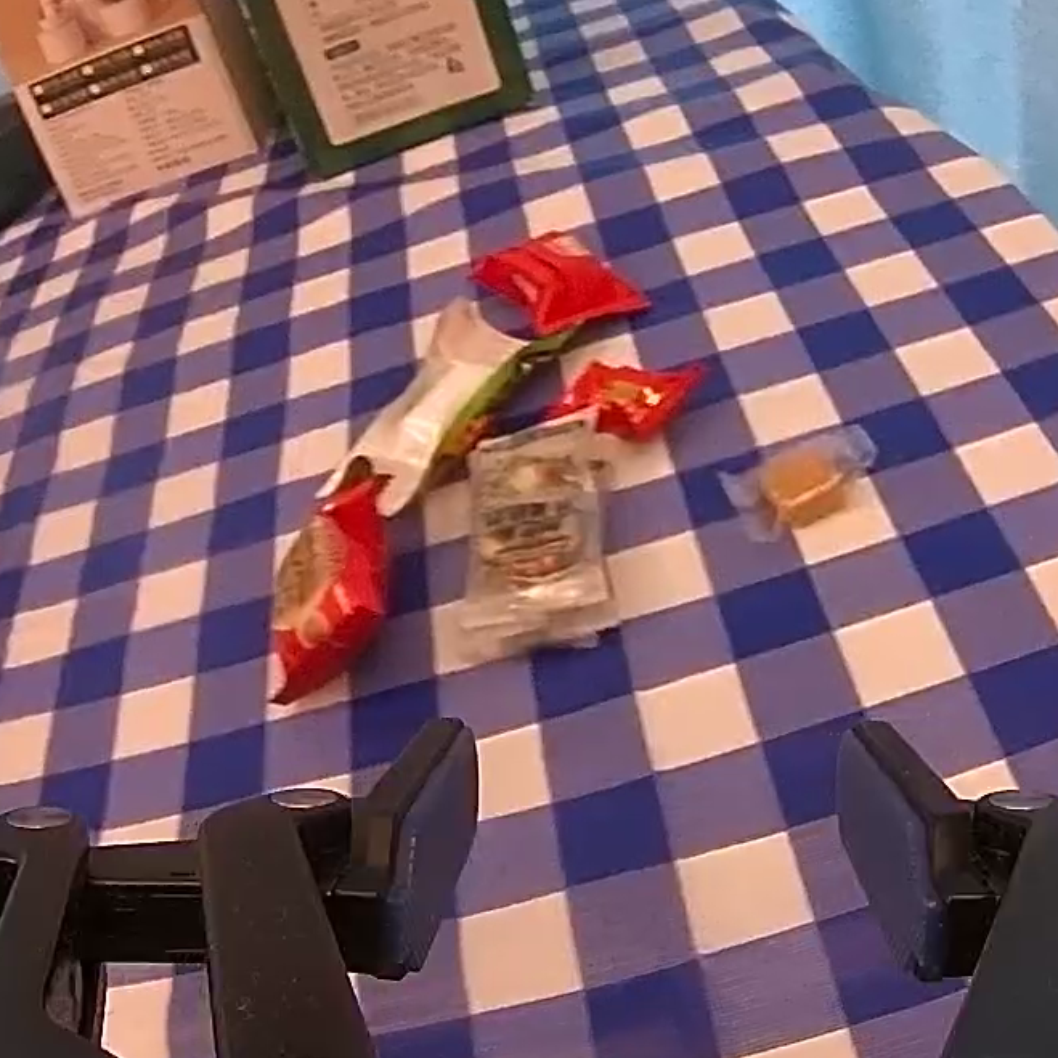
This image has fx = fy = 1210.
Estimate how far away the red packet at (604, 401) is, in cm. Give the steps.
Physical size ≈ 4.4 cm
Edges: (558, 401), (683, 403)
Apparent size = √((683 - 558)² + (403 - 401)²) = 125 px
Distance = focal length × physical size / apparent size = 1210 × 4.4 / 125 = 42.6 cm
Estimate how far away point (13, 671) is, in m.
0.386
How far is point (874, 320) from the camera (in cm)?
42.5
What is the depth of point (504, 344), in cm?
46.2
